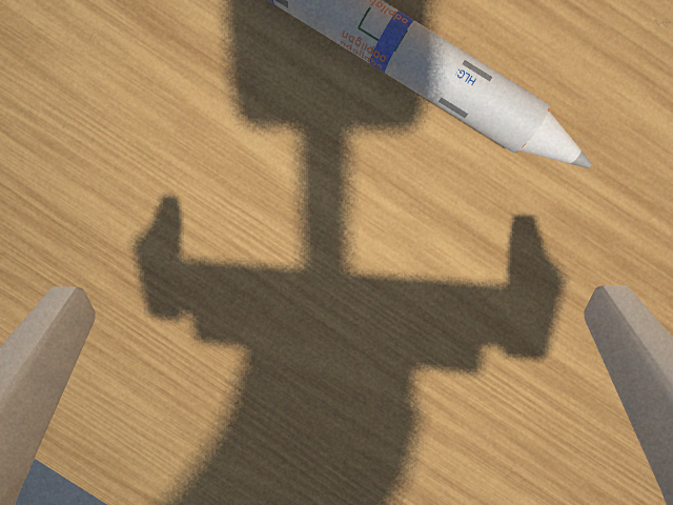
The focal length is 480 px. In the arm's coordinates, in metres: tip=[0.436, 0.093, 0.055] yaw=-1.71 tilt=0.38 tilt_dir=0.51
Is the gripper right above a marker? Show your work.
Marker: at (441, 74)
Spot straight below the gripper: (385, 204)
Offset right in the picture ~ 0.015 m
Offset up in the picture ~ 0.043 m
Picture right, in the arm's axes = (cos(yaw), sin(yaw)) = (cos(-1.71), sin(-1.71)) = (-0.139, -0.990)
Picture up, in the arm's axes = (-sin(yaw), cos(yaw)) = (0.990, -0.139)
Move = offset right * picture right + offset up * picture up = 0.015 * (-0.139, -0.990) + 0.043 * (0.990, -0.139) = (0.040, -0.021) m
New position = tip + move = (0.436, 0.093) + (0.040, -0.021) = (0.476, 0.072) m
Length of the move = sqrt(0.040**2 + (-0.021)**2) = 0.045 m
Lined up (within 0.02 m)? 0.045 >= 0.02, so no
